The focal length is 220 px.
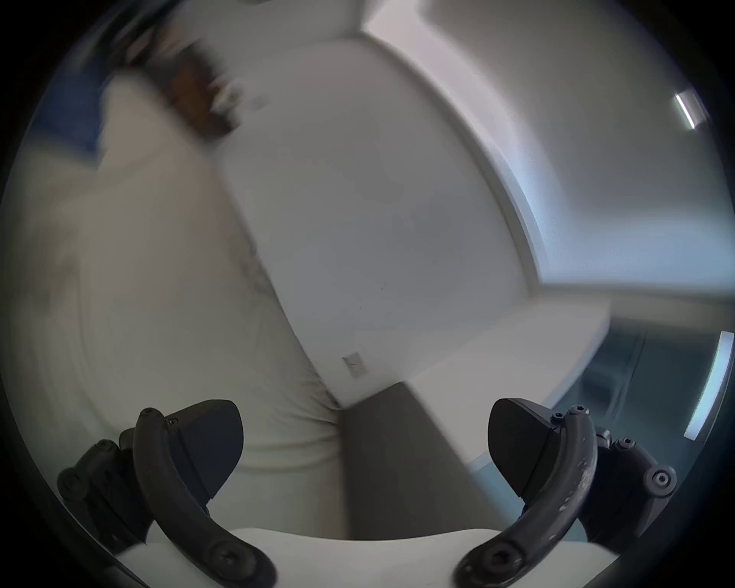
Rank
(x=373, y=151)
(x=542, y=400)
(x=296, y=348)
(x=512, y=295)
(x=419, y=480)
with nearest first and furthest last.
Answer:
1. (x=419, y=480)
2. (x=542, y=400)
3. (x=296, y=348)
4. (x=373, y=151)
5. (x=512, y=295)

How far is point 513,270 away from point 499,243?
0.26 meters

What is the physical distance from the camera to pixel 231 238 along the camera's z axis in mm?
840

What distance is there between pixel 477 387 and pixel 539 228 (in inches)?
59.73

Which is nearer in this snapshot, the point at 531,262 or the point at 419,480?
the point at 419,480

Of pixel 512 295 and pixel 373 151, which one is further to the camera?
pixel 512 295

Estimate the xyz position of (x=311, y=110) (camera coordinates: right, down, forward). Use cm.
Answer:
(-43.7, -144.3, 126.4)

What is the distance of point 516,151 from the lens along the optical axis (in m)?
1.41

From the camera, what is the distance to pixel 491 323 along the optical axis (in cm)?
152.9

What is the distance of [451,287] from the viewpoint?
1479 mm

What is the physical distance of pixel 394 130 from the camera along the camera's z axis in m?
1.38

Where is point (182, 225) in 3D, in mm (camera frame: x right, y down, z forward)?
(-542, -201, 461)

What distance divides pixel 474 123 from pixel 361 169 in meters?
1.15

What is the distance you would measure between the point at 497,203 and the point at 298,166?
1600 mm

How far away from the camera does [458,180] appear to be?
1477mm

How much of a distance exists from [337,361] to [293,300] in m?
0.48

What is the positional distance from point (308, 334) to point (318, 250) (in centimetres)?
53.5

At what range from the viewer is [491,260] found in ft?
5.01

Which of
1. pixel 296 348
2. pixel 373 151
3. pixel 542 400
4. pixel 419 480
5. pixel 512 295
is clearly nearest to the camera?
pixel 419 480

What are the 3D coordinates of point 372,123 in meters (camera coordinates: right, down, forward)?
(0.039, -1.321, 1.349)

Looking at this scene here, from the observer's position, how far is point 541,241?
148.4 centimetres

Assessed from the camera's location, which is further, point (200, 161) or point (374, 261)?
point (374, 261)

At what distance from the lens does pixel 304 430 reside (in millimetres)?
792
